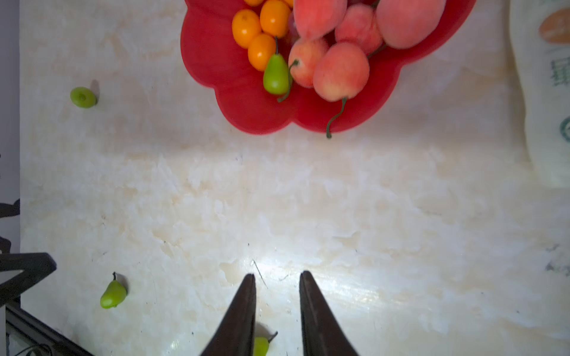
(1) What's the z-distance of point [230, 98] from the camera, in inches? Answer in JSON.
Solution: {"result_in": 8}
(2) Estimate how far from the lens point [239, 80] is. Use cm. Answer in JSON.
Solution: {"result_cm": 21}
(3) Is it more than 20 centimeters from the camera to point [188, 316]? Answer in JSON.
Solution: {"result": true}
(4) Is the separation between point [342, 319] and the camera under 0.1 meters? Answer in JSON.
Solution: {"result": false}
